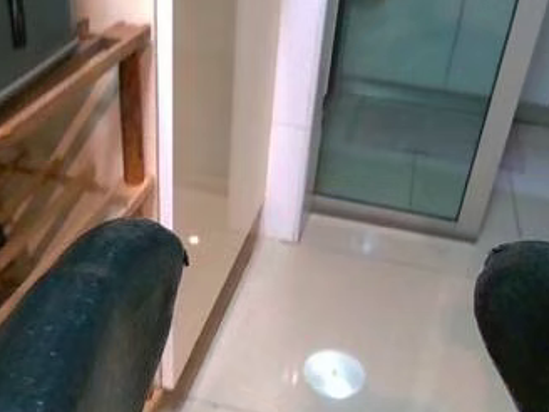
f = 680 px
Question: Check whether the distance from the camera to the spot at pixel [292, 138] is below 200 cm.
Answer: yes

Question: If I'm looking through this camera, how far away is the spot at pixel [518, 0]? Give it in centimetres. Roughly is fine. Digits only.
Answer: 118

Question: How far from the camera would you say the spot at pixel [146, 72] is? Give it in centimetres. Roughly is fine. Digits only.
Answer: 68

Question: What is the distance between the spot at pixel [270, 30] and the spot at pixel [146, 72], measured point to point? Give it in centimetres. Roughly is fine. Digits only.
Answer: 42

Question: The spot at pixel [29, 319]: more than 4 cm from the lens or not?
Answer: yes

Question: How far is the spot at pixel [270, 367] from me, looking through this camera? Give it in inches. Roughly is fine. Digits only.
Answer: 43

